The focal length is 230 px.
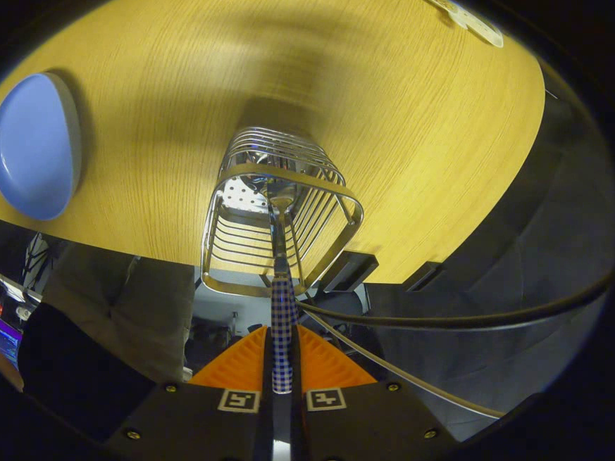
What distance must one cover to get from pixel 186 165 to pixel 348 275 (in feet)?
0.865

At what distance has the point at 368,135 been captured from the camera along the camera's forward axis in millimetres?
186

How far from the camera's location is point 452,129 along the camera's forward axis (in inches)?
7.07

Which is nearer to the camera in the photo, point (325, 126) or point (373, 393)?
point (373, 393)

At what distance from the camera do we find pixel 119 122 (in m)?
0.131

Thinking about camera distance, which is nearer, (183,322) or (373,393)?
(373,393)

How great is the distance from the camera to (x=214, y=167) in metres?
0.192

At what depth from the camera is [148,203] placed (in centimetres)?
20.4

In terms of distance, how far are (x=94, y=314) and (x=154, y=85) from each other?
1.301 feet

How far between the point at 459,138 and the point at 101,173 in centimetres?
37.9

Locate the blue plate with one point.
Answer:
(32, 146)

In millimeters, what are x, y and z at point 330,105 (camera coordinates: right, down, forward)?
(21, -115, 161)

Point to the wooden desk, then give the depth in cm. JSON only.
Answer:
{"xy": [392, 118], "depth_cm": 17.3}

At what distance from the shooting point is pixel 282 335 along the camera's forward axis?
0.125 metres

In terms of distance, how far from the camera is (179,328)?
1.176ft

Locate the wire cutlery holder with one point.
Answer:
(238,171)

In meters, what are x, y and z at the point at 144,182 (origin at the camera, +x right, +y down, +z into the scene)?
(-0.162, -0.058, 0.186)

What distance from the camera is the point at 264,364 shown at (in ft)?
0.296

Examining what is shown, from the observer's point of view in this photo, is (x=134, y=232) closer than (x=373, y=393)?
No

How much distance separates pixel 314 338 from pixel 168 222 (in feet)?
0.694
